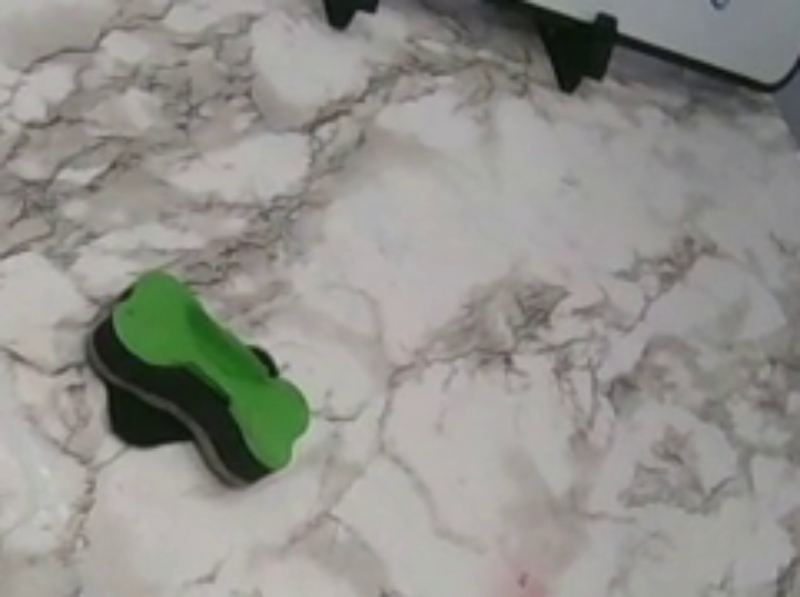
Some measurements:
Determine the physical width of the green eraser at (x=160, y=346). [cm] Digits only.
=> 3.2
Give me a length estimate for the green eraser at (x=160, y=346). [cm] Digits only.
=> 7.3
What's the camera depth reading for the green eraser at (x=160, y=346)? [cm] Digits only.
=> 40.3
